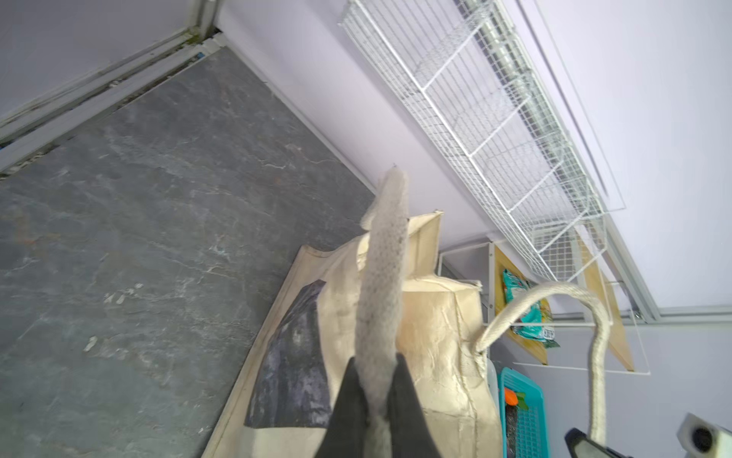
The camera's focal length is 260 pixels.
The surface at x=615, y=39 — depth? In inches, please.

~13.8in

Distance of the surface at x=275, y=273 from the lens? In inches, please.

~17.6in

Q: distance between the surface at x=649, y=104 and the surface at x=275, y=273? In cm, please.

~64.0cm

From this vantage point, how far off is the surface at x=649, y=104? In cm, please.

~38.9cm

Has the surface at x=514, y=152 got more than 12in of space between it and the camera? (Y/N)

Y

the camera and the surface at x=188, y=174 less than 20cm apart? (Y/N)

N

